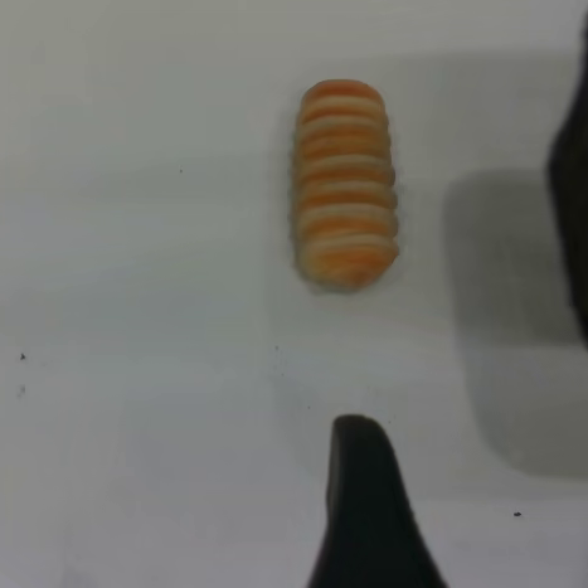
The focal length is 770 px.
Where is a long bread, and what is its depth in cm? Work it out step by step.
Location: (346, 185)
Endpoints: (344, 79), (344, 291)
Span in the image = 291 − 79 = 212 px
Actual span ≈ 14.5 cm
Distance from the camera = focal length × actual span / span in the image = 770 × 14.5 / 212 = 52.7 cm
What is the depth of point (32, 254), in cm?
49.7
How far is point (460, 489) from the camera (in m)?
0.441
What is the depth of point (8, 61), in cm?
56.1
